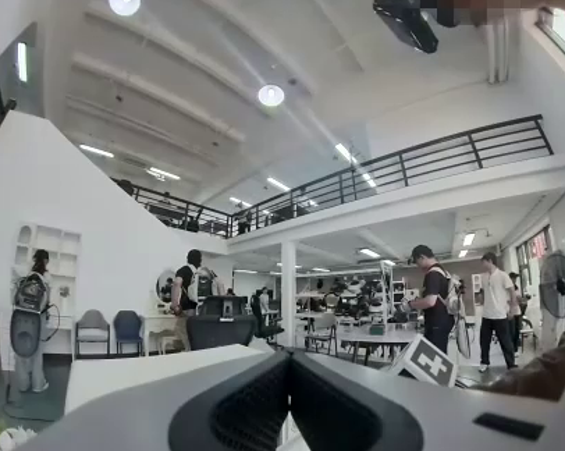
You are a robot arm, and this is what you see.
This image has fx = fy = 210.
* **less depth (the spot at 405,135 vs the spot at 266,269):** the spot at 405,135
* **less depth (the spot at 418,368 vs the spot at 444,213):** the spot at 418,368
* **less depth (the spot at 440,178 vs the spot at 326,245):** the spot at 440,178
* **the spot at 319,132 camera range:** 5.13 metres
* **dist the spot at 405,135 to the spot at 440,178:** 1.50 metres
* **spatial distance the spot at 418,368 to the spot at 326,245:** 4.87 metres
